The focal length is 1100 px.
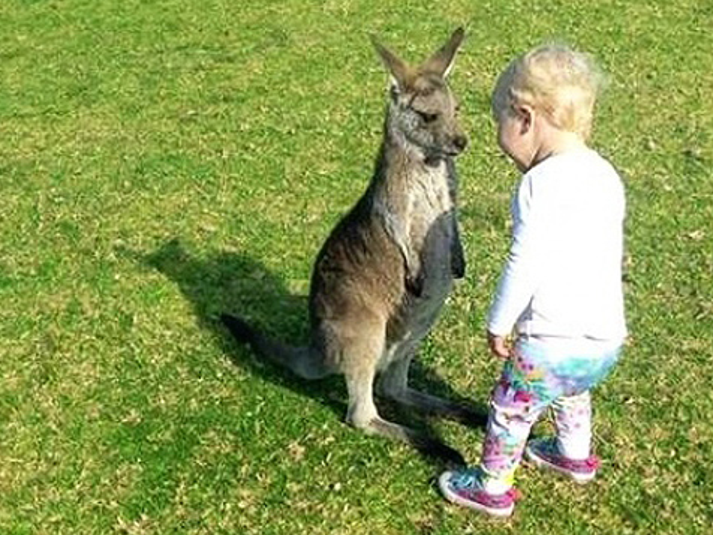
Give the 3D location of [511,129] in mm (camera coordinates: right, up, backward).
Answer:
(474, 422, -3398)

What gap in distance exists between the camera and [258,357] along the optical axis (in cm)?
498

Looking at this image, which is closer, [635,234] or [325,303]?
[325,303]

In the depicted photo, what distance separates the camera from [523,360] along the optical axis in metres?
3.56

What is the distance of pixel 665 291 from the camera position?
5.44 metres

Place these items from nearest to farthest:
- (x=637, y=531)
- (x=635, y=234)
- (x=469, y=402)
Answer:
(x=637, y=531) → (x=469, y=402) → (x=635, y=234)

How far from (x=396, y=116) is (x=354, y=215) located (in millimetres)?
458

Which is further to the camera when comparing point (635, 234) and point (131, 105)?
point (131, 105)

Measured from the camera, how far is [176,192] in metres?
6.53

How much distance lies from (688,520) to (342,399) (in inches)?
59.2

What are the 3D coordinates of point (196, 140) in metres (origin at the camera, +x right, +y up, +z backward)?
(-1.05, 0.83, -7.19)

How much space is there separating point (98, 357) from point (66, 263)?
37.7 inches

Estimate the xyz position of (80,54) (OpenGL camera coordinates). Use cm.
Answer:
(-220, 169, -870)

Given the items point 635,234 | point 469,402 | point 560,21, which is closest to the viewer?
point 469,402

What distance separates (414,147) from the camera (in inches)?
161

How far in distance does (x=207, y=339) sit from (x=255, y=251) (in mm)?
881

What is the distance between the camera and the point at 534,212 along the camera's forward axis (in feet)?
10.8

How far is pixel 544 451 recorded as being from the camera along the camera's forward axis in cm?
424

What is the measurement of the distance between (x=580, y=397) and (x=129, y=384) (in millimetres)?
2032

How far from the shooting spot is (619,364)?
4.90m

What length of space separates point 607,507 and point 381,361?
101 cm

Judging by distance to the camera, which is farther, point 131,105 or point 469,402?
point 131,105

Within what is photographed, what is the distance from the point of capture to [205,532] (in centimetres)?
403
